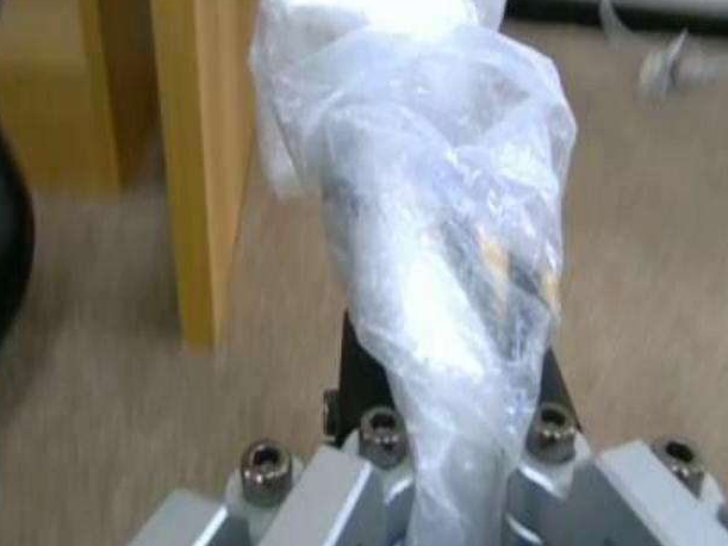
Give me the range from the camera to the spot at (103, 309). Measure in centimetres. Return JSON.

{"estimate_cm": 40.5}

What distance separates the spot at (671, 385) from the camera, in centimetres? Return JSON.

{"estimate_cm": 39.2}

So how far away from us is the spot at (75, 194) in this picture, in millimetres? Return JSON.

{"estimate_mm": 495}

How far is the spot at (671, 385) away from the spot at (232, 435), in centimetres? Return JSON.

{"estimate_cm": 29.5}

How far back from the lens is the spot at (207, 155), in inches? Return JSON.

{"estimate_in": 14.1}

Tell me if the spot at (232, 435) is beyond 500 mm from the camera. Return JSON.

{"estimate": false}

